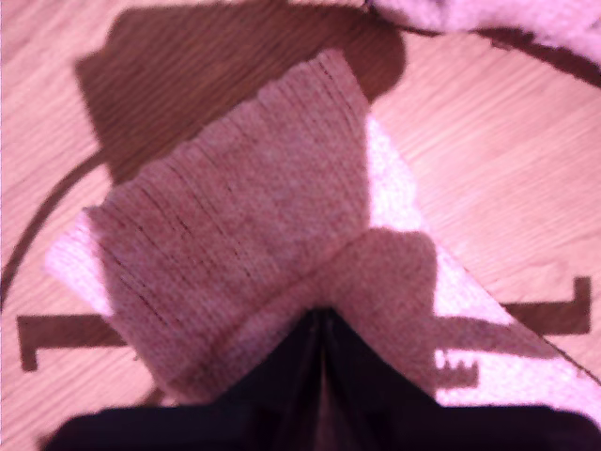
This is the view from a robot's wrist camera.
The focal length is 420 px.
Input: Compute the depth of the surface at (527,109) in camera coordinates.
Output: about 5.1 in
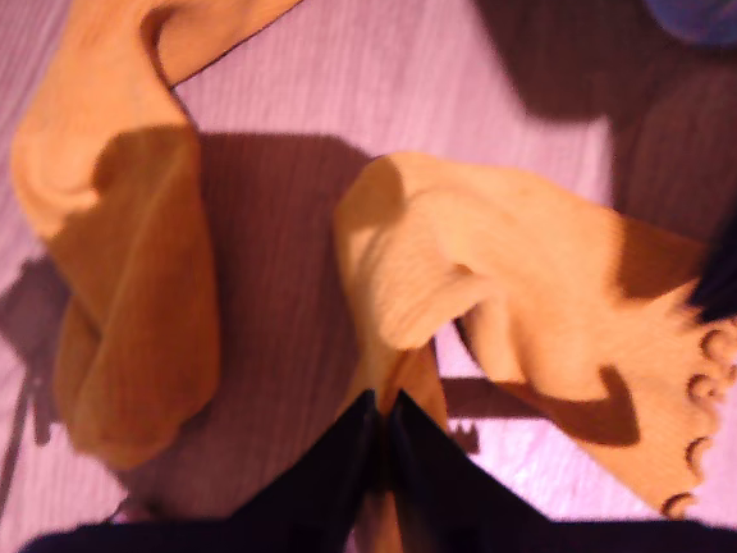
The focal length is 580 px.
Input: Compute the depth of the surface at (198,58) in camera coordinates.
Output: about 7.9 in
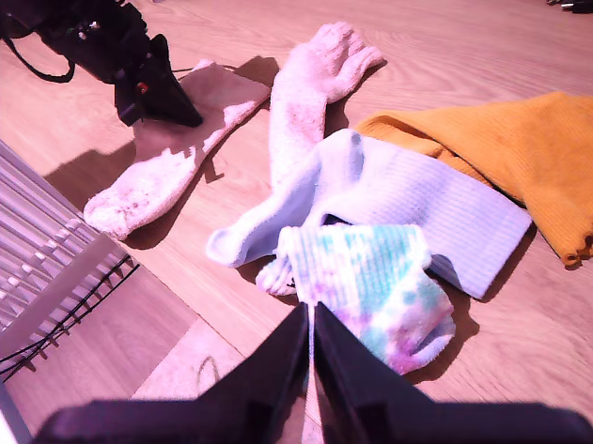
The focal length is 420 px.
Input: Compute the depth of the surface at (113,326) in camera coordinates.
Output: about 50.6 in
